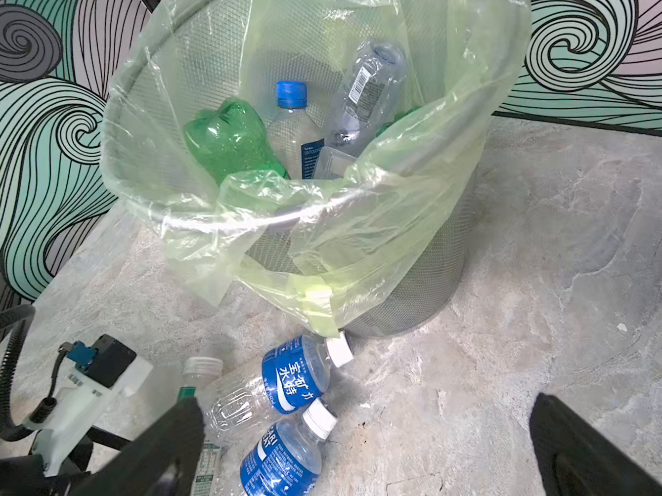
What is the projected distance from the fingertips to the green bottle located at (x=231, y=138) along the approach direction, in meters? 0.209 meters
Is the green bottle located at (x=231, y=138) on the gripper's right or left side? Left
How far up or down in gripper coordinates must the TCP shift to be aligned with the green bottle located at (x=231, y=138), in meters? 0.024 meters up
